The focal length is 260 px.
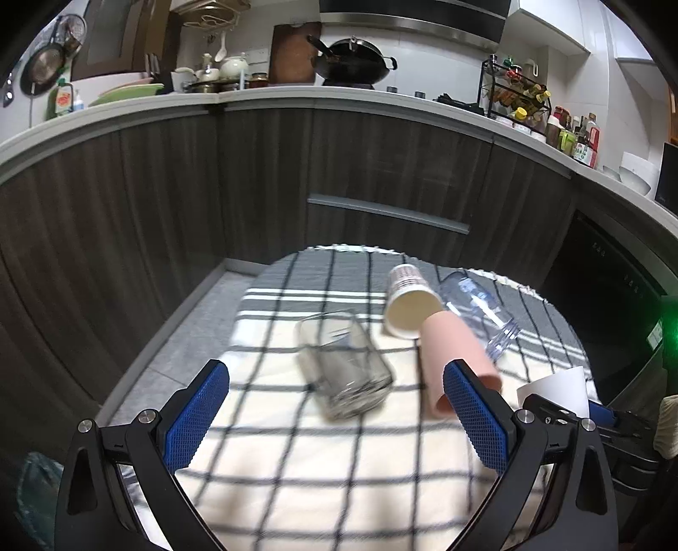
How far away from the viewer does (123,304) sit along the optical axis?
562mm

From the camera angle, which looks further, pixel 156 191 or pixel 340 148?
pixel 340 148

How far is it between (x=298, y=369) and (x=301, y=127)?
2.558ft

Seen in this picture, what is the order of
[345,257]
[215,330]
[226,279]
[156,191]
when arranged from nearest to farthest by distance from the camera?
[345,257] < [156,191] < [215,330] < [226,279]

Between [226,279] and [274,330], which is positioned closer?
[274,330]

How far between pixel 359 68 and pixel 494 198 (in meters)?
0.696

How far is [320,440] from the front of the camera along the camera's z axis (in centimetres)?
20.6

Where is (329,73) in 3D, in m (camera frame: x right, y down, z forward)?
(-0.025, -0.849, 0.775)

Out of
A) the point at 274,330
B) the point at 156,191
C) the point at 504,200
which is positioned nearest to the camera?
the point at 274,330

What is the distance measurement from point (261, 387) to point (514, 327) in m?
0.299

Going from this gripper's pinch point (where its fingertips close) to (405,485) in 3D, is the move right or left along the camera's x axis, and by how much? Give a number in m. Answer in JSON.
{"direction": "right", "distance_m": 0.061}

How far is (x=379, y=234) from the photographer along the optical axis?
36.18 inches

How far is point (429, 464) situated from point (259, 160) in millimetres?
967

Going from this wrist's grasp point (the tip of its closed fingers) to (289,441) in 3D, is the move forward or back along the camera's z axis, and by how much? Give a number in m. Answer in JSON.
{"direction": "forward", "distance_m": 0.071}

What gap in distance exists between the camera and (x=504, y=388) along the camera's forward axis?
258 mm

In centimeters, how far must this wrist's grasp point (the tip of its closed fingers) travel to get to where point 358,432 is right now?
13.3

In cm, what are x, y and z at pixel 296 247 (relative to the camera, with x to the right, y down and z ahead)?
(-15.6, -16.0, 102.8)

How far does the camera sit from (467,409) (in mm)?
82

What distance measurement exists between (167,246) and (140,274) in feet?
0.478

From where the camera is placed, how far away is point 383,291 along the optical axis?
393 mm

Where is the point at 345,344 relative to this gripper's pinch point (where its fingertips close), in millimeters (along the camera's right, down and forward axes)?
(9, 17, 102)

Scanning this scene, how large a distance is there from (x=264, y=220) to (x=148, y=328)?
598 millimetres

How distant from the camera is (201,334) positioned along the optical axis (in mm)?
880

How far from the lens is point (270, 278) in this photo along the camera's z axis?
39.1cm

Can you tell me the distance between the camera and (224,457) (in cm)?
17.7

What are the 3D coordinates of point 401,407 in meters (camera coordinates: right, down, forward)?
(0.067, 0.121, 0.241)

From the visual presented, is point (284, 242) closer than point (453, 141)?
No
